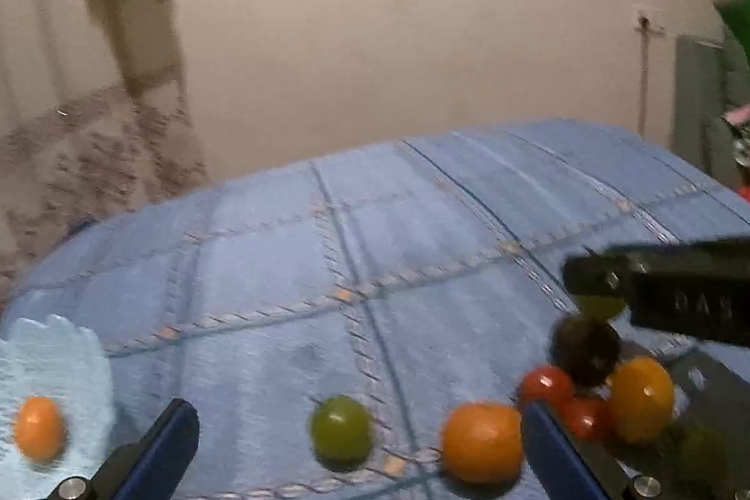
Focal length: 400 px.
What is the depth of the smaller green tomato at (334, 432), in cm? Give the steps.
Physical span ≈ 3.0 cm
Endpoints: (308, 432), (374, 432)
Span in pixels = 374 − 308 = 66 px
Depth = focal length × physical span ÷ span in pixels = 400 × 3.0 ÷ 66 = 18.2 cm
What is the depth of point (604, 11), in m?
0.88
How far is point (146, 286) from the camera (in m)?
0.31
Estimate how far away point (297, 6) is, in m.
0.85
